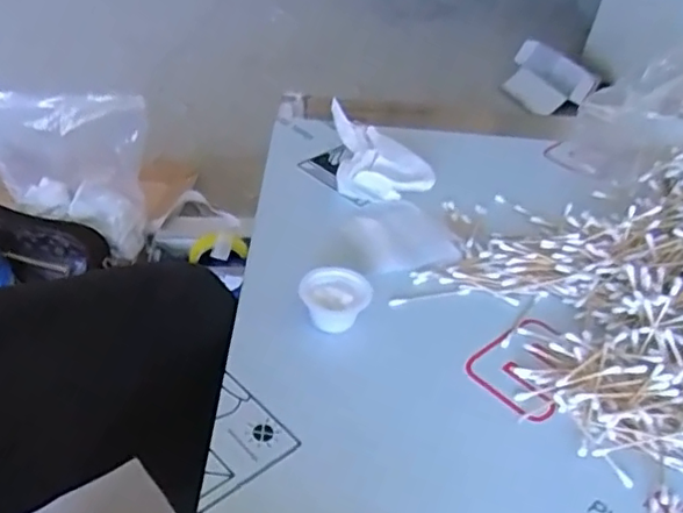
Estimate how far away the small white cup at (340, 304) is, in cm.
53.9
